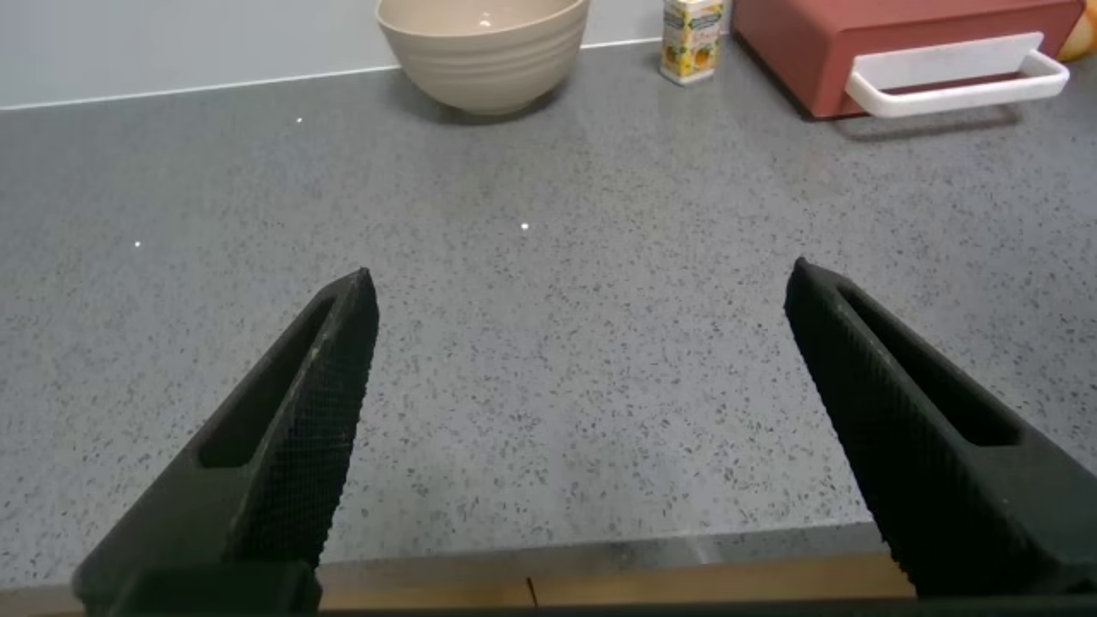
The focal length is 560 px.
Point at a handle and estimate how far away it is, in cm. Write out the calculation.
Pixel: (1007, 53)
Endpoints: (847, 90), (1056, 63)
Apparent size = sqrt((1056 - 847)**2 + (90 - 63)**2) = 211 px
True size ~ 15.7 cm
Distance from the camera = focal length * true size / apparent size = 560 * 15.7 / 211 = 41.7 cm
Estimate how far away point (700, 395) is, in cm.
30.0
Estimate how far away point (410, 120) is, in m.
0.54
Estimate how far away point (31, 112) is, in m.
0.64
